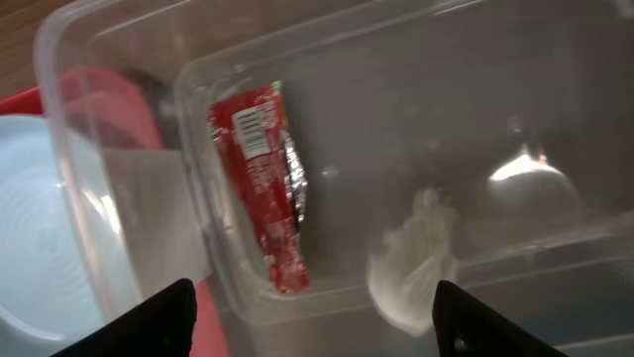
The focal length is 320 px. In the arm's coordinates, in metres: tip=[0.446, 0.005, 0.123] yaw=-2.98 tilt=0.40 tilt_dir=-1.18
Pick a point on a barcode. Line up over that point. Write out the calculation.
Barcode: at (248, 118)
Going straight down, the gripper lands at: (332, 221)
Error right in the image ≈ -0.056 m
Error up in the image ≈ 0.069 m
Image right, in the arm's axes = (cos(yaw), sin(yaw)) = (cos(-2.98), sin(-2.98)) = (-0.987, -0.161)
Image up, in the arm's axes = (-sin(yaw), cos(yaw)) = (0.161, -0.987)
Move = error right × image right + error up × image up = -0.056 × (-0.987, -0.161) + 0.069 × (0.161, -0.987) = (0.066, -0.059) m
Target = tip + move = (0.446, 0.005) + (0.066, -0.059) = (0.512, -0.054) m
Distance to move = √(0.066² + (-0.059)²) = 0.089 m
Already lined up (within 0.02 m)? 0.089 ≥ 0.02, so no
